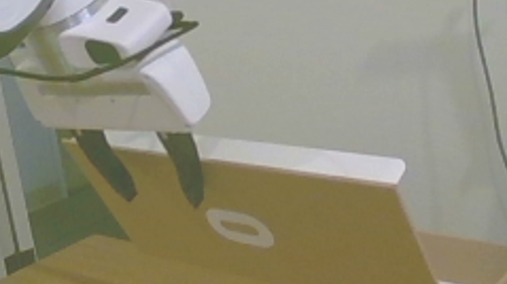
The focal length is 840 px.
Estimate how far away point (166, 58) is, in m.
0.68
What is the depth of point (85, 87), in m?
0.75
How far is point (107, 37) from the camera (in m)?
0.67
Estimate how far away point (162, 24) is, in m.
0.68
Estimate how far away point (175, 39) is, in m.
0.69
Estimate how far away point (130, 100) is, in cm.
72.3
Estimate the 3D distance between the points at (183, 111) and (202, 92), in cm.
2.6
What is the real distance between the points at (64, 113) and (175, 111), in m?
0.14
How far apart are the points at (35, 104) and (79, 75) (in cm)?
10.7
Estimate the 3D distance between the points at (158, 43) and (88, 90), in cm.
9.7
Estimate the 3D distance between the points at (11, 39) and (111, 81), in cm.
12.9
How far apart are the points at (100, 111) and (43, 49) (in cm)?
8.7
